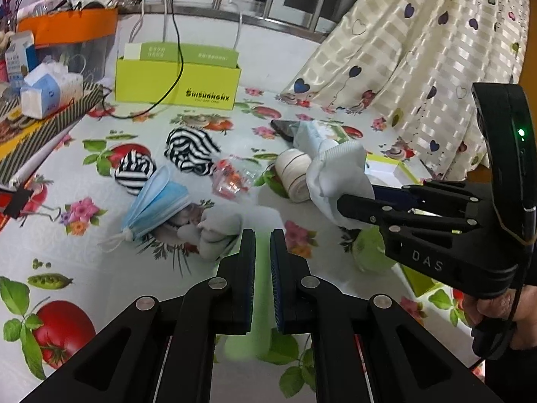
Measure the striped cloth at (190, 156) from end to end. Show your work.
Physical size ≈ 5.7 cm
Opposite edges: (188, 172), (196, 129)
Size in the image = √((196 - 188)² + (172 - 129)²) = 44 px
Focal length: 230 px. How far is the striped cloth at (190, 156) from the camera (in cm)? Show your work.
Distance = focal length × physical size / size in the image = 230 × 5.7 / 44 = 29.8 cm
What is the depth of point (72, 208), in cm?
20.1
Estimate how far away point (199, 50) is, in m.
0.407
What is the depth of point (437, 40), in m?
0.499
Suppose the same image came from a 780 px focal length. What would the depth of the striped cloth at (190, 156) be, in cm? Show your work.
Distance = focal length × physical size / size in the image = 780 × 5.7 / 44 = 101.0 cm
